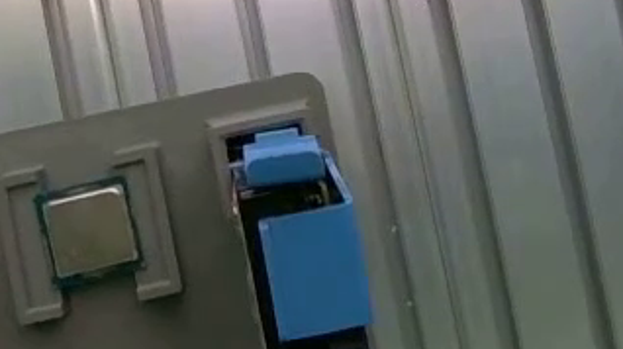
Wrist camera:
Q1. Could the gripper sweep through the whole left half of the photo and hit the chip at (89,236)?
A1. yes

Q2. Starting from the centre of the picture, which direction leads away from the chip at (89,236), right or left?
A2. right

